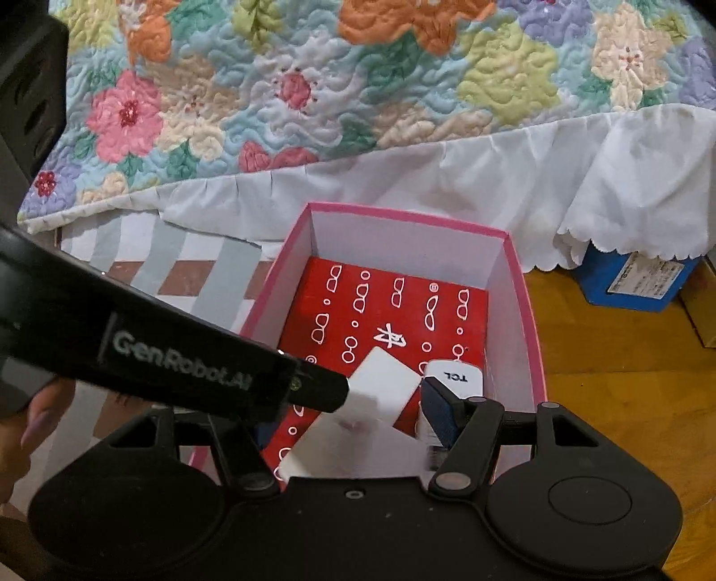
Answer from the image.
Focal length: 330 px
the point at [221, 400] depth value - 8 cm
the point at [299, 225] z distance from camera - 31 cm
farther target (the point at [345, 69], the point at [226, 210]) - The point at [226, 210]
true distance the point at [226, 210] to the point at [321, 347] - 25 cm
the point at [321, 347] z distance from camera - 30 cm
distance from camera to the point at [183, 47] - 25 cm
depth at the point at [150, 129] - 37 cm
